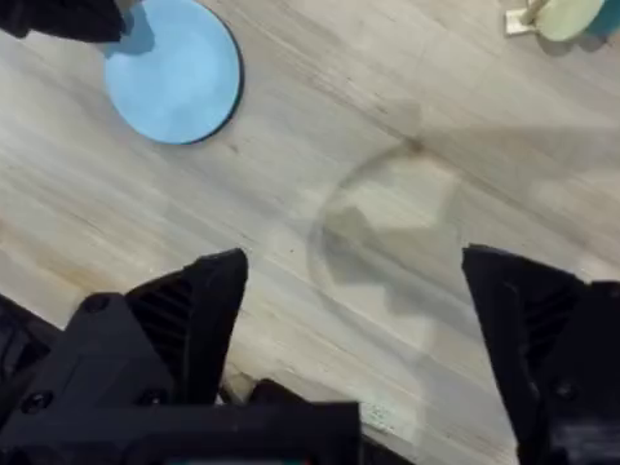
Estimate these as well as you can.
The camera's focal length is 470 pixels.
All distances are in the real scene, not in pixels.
Q: need distance the spot at pixel [592, 217] to the spot at pixel [428, 406]
A: about 213 millimeters
Q: what is distance between the spot at pixel [438, 181] and the spot at pixel [107, 169]
A: about 286 millimeters
Q: What's the distance to the spot at pixel [75, 305] from the camera position?
A: about 467 millimeters
Q: camera to the spot at pixel [107, 169] distance pls
A: about 431 millimeters
Q: Work out how far the spot at pixel [438, 181] is from the camera's viewpoint.
A: about 375 millimeters
